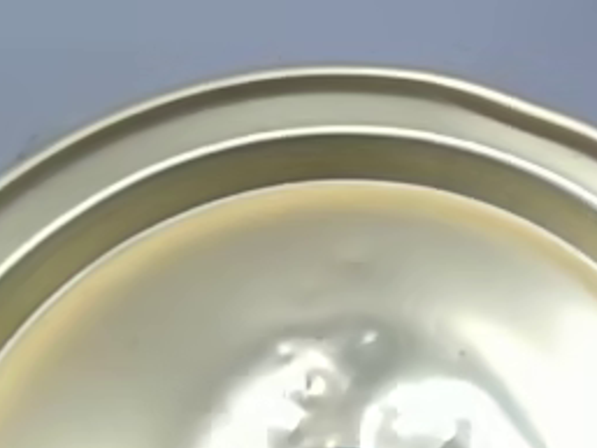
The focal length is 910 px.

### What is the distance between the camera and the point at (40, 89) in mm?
I'd say 240 millimeters.

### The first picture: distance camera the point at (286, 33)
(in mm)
Approximately 251 millimeters.

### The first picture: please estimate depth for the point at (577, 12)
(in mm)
279 millimeters from the camera.

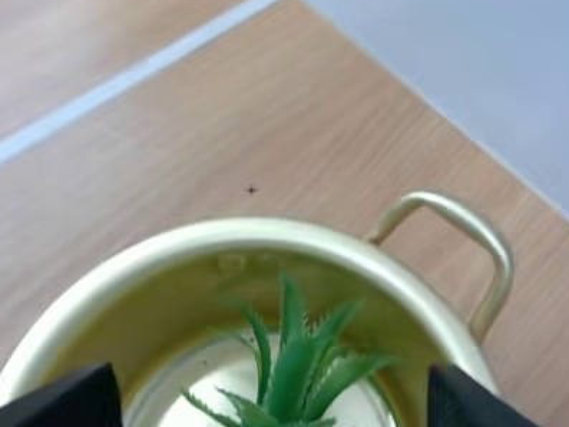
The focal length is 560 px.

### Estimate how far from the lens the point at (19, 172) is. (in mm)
Depth: 301 millimeters.

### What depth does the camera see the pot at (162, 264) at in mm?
It's about 199 millimeters away.

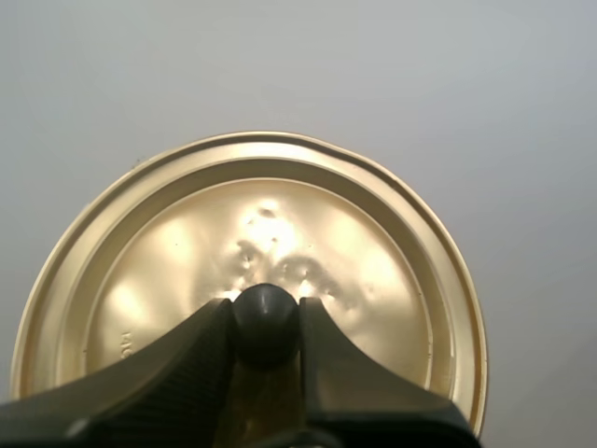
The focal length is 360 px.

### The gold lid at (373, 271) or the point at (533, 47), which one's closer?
Pretty sure it's the gold lid at (373, 271).

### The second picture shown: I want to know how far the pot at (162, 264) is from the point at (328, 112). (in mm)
Around 161 millimeters.

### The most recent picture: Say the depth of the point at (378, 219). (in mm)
154 millimeters or so.

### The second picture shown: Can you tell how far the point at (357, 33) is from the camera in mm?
It's roughly 344 millimeters from the lens.

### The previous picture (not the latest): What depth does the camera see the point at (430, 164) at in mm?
The depth is 305 millimeters.

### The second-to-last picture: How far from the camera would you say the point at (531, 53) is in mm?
Roughly 244 millimeters.

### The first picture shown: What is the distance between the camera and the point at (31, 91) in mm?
Roughly 240 millimeters from the viewpoint.

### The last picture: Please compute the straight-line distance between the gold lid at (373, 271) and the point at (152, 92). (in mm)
Estimated: 304 millimeters.

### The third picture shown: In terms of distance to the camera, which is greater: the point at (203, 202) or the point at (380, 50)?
The point at (380, 50) is more distant.

